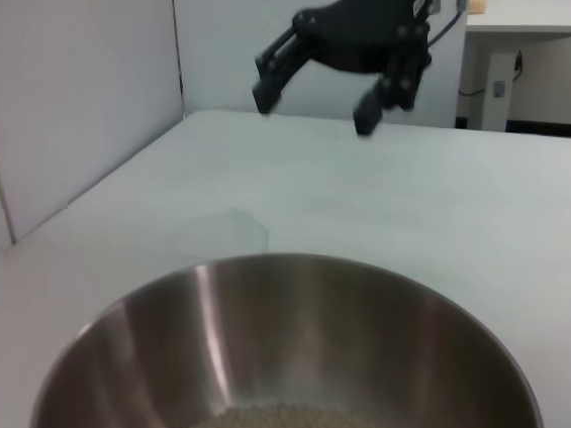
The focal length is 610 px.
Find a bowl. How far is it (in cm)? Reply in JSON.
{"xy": [292, 334], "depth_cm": 37.7}
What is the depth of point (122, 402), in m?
0.330
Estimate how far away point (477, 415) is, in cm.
30.1
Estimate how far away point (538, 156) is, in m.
0.697
